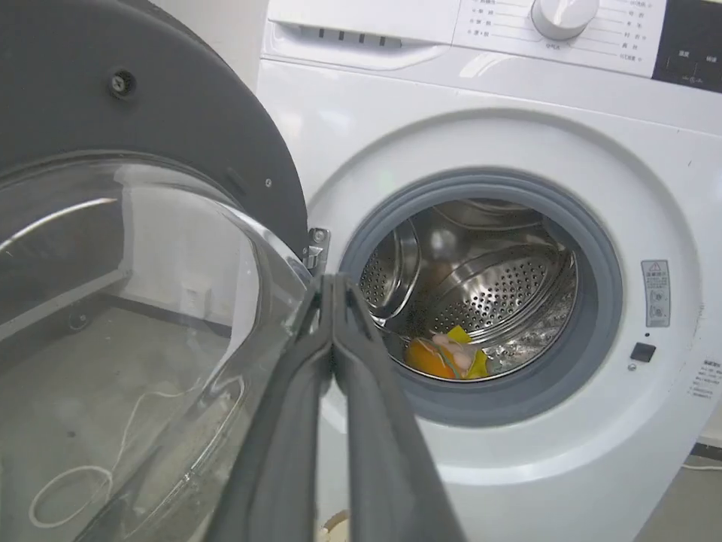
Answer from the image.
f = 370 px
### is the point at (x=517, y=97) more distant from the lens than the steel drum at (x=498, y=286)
No

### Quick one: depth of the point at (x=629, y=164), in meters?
0.39 m

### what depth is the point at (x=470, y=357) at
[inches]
29 in

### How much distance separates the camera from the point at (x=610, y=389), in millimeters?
470 mm

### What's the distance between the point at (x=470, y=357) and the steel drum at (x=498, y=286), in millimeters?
173 mm

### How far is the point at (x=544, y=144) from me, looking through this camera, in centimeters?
40 cm

